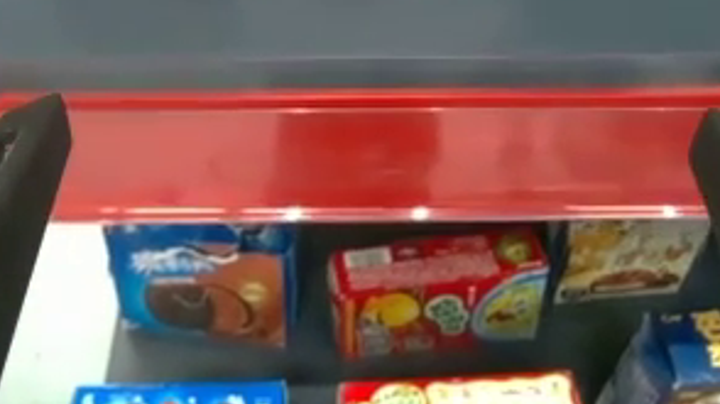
**Is the point at (297, 336) at less than 9.3 in from the camera? Answer yes or no.**
No

**what is distance of the point at (204, 390) to the camera**
About 19 in

**how far between the point at (664, 341) and the point at (204, 390)**
About 10 in

